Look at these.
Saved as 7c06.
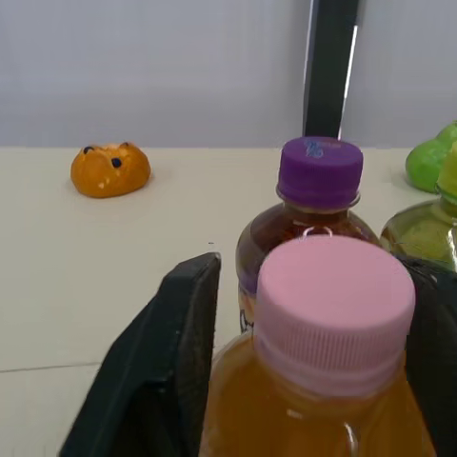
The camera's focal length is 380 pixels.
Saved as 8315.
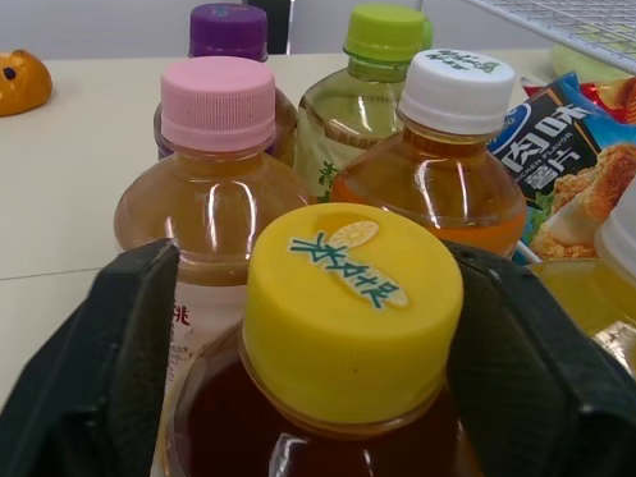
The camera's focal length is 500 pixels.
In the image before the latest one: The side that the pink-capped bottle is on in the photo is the right.
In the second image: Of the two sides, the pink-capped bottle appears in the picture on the left.
